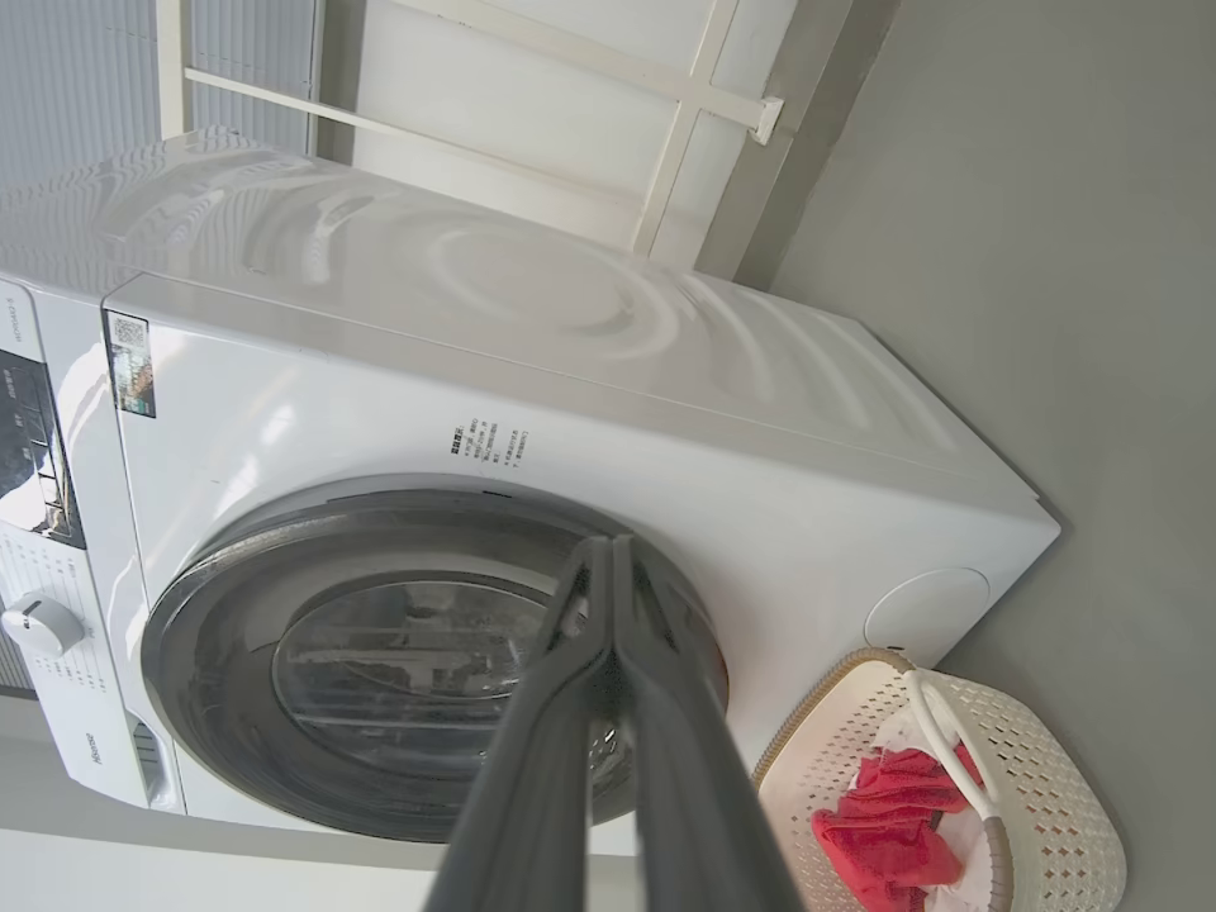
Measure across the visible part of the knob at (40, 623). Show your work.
True size ≈ 5.0 cm
Edges: (17, 601), (67, 650)
Size in pixels = √((67 - 17)² + (650 - 601)²) = 70 px
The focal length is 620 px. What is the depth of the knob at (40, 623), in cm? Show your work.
Distance from the camera = focal length × true size / size in pixels = 620 × 5.0 / 70 = 44.3 cm
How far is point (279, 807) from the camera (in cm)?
57.5
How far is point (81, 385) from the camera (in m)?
0.369
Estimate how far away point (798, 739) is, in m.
0.584
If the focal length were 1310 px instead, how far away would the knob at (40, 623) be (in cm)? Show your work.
Distance from the camera = focal length × true size / size in pixels = 1310 × 5.0 / 70 = 93.6 cm
